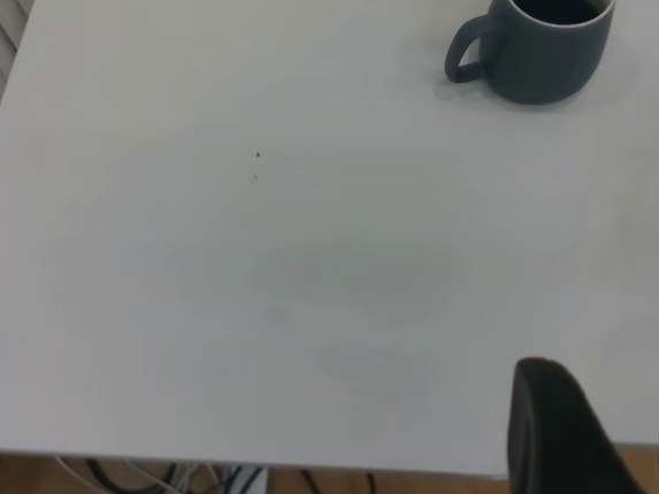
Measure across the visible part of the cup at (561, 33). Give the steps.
True span: about 9.0 cm
Edge pixels: (489, 10), (604, 48)
Apparent span = sqrt((604 - 489)^2 + (48 - 10)^2) = 121 px
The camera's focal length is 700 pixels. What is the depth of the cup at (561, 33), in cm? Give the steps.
Depth = focal length * true span / apparent span = 700 * 9.0 / 121 = 52.1 cm
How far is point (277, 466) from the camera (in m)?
0.454
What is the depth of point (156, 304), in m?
0.497
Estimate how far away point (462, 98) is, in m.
0.566
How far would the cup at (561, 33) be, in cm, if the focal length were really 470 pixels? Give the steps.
Depth = focal length * true span / apparent span = 470 * 9.0 / 121 = 35.0 cm
